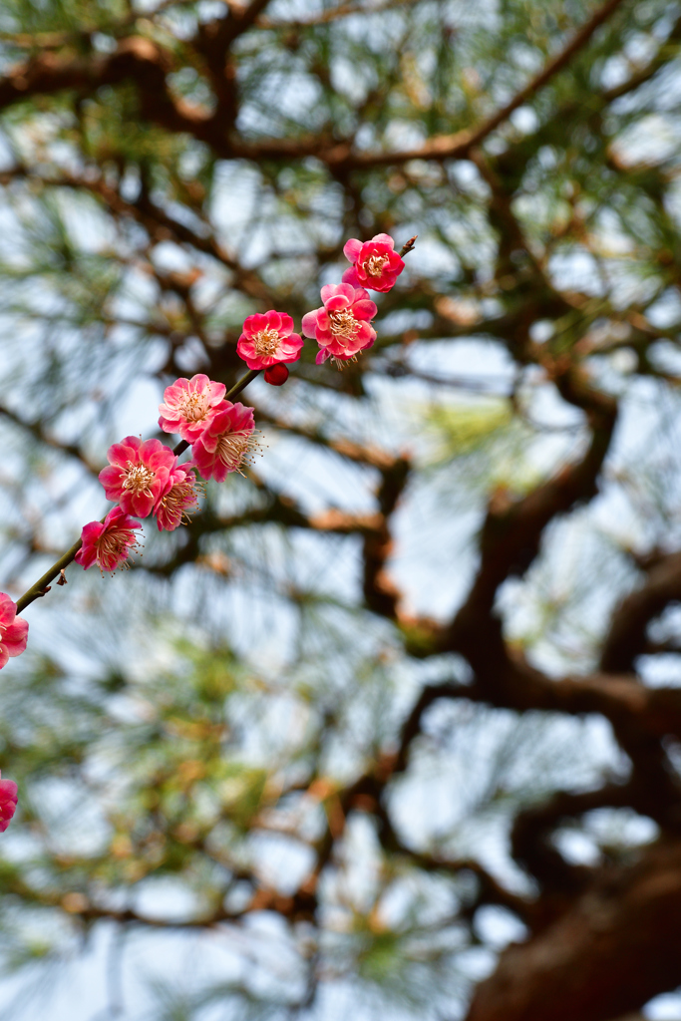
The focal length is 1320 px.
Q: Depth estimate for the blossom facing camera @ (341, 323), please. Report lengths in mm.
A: Approx. 472 millimeters.
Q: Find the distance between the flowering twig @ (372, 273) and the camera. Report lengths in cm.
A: Approx. 47.2 centimeters.
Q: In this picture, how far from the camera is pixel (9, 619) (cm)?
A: Approx. 43.0 centimeters.
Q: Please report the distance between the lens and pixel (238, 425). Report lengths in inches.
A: Approx. 18.0 inches.
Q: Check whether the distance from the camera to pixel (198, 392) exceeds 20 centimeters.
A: Yes.
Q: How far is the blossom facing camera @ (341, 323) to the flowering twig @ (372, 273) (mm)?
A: Approx. 21 millimeters.
